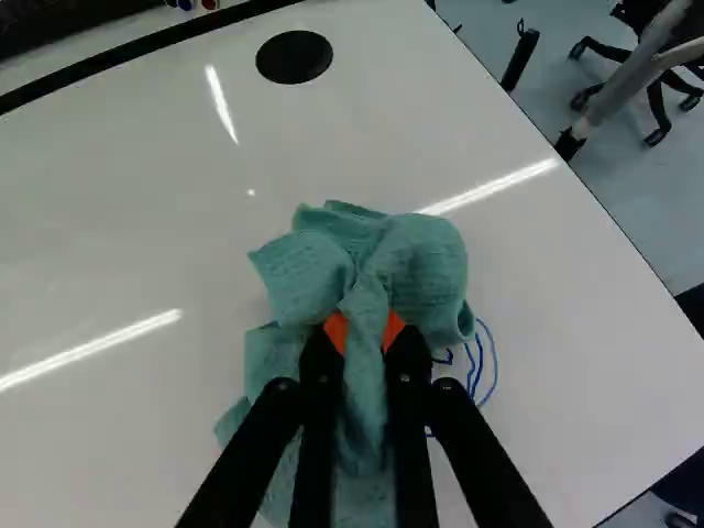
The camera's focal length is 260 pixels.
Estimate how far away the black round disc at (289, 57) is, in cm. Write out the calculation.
Real size ≈ 8.8 cm
Endpoints: (256, 57), (331, 57)
Size in pixels = 331 - 256 = 75 px
Distance from the camera = focal length × real size / size in pixels = 260 × 8.8 / 75 = 30.5 cm
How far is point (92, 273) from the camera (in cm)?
22.6
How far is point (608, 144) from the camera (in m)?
1.248
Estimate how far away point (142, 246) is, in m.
0.234
